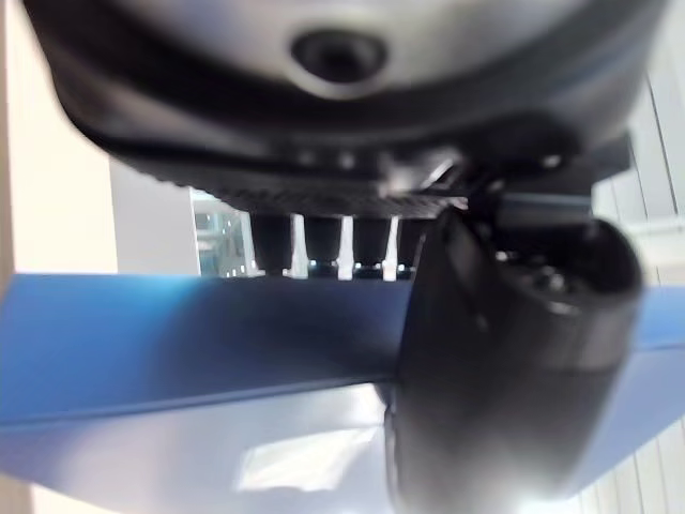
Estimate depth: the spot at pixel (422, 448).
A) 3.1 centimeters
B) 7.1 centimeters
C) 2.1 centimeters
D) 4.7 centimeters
B
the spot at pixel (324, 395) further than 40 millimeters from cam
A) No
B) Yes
B
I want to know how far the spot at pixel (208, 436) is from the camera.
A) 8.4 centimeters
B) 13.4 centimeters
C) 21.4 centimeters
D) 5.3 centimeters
A
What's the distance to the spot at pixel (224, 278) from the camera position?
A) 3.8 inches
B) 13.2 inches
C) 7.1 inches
A
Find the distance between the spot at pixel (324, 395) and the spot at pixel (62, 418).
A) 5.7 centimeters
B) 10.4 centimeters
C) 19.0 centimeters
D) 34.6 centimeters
A
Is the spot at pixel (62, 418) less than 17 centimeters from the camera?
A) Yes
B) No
A
